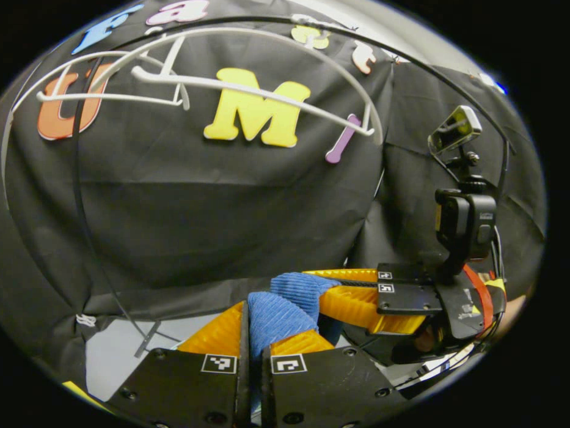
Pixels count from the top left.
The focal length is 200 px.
distance between point [157, 151] and the blue garment near [277, 309]	22 inches
point [335, 82]/point [165, 120] farther from lens	Point [335, 82]
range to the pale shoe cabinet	Can't see any pale shoe cabinet
sensor-to-point [109, 233] distance	18 inches
